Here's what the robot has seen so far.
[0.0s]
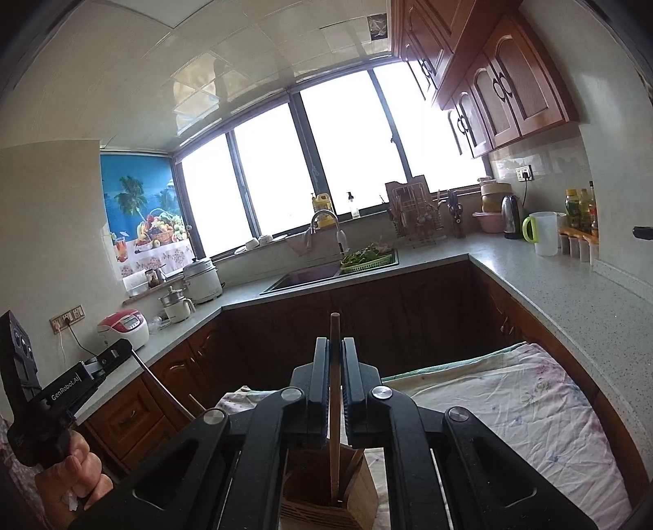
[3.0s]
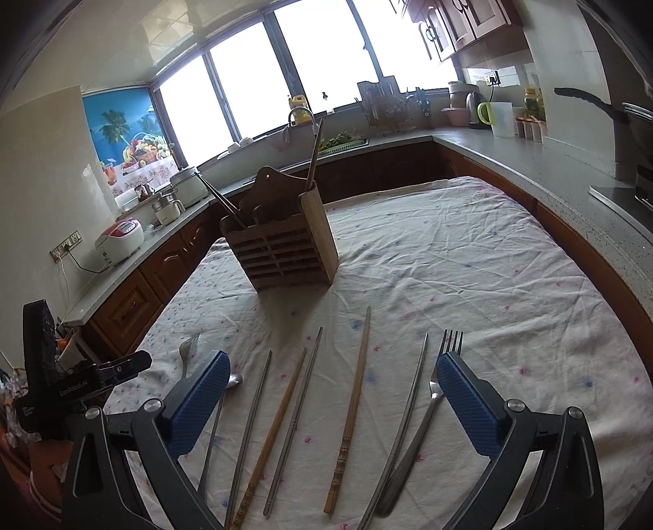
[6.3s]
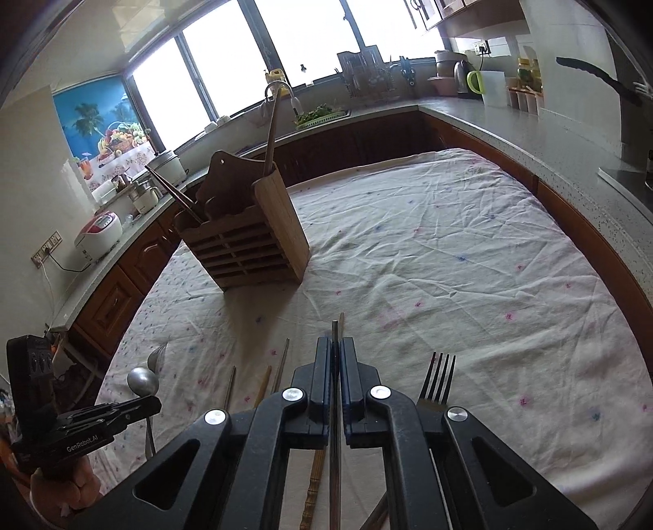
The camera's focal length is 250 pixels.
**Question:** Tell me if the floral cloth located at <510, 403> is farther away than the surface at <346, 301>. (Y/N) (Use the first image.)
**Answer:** N

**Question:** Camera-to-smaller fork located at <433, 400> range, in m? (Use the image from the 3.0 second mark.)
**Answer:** About 0.19 metres.

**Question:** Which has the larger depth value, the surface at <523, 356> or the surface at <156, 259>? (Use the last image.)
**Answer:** I'd go with the surface at <156, 259>.

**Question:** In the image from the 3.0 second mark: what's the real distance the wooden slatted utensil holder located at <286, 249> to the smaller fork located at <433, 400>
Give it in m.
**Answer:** Close to 0.27 metres.

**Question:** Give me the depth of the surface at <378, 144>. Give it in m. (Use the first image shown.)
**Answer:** Depth: 1.69 metres.

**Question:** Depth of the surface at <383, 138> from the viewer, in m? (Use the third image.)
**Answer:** 1.10 metres.

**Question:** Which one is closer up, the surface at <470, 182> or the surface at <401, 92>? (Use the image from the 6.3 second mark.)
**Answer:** Should be the surface at <470, 182>.

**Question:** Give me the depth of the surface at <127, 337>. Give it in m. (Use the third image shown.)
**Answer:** The surface at <127, 337> sits about 0.37 metres away.

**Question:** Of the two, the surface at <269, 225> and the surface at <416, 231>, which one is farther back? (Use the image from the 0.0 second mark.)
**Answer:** The surface at <269, 225> is farther.

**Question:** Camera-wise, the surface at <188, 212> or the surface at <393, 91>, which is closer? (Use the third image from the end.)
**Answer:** It looks like the surface at <393, 91> is nearer.

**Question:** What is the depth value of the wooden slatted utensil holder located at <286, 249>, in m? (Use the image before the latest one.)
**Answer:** That's 0.35 metres.

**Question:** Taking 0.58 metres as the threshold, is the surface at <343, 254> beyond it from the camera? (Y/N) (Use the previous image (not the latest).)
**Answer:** N

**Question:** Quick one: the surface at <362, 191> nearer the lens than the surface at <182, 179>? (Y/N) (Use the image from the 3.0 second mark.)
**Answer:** Y

